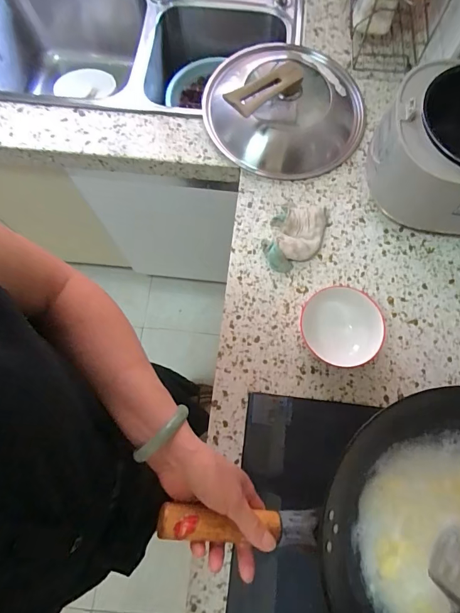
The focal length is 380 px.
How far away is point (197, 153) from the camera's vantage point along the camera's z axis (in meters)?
0.73

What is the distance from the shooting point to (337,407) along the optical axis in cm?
58.6

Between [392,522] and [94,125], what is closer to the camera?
[392,522]

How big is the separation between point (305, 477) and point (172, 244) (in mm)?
743

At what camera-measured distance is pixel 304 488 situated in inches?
21.40

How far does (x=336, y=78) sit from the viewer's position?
741 millimetres

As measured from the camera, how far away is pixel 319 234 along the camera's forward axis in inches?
25.86

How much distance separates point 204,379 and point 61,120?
0.95 metres

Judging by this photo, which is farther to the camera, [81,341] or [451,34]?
[451,34]

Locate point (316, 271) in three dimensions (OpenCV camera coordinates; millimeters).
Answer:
(156, -63, 662)

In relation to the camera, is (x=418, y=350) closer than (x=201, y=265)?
Yes

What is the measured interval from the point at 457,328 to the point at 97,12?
1.10 meters

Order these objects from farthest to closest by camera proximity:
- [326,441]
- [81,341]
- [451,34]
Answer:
1. [451,34]
2. [326,441]
3. [81,341]

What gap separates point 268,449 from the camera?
0.57 m

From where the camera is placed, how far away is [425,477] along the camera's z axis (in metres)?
0.48

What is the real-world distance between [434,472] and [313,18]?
92.2 cm

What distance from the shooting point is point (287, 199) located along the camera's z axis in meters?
0.70

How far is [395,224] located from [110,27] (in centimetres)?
87.8

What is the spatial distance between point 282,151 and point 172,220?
361 millimetres

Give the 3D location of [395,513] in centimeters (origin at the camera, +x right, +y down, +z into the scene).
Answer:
(20.7, 25.7, 46.9)

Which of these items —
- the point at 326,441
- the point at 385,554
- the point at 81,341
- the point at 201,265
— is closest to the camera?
the point at 81,341

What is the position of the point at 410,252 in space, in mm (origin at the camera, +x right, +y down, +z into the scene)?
(327, -99, 668)

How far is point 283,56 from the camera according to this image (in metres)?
0.74
